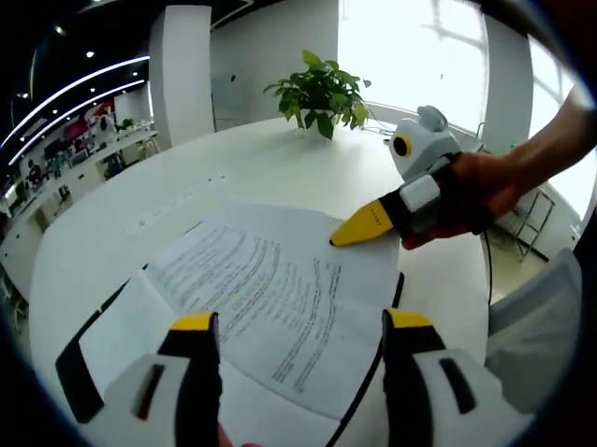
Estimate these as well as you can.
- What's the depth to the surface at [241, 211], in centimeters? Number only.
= 33.1
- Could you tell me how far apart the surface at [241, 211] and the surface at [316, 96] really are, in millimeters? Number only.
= 537
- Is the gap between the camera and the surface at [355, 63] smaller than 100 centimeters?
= Nope.
